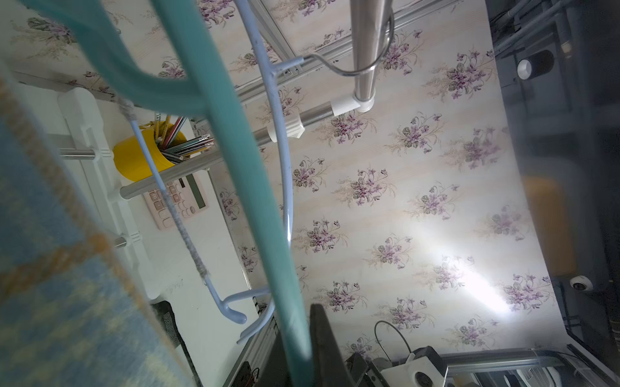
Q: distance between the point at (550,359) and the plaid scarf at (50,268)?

~1.119 meters

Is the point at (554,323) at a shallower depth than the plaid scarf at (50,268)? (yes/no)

No

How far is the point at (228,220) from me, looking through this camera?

~0.851 meters

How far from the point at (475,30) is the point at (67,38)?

~0.943 meters

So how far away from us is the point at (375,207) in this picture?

~0.755 meters

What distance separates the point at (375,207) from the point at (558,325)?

~0.661 meters

